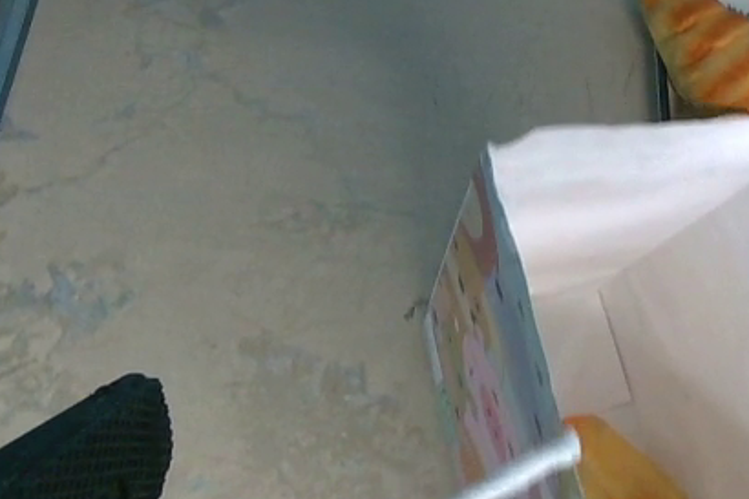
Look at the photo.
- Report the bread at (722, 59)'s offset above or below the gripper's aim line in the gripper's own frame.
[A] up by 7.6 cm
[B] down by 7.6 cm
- [B]
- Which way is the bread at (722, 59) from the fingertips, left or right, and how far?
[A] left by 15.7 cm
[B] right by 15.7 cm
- [B]
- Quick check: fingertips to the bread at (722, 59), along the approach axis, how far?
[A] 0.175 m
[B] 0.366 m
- [B]
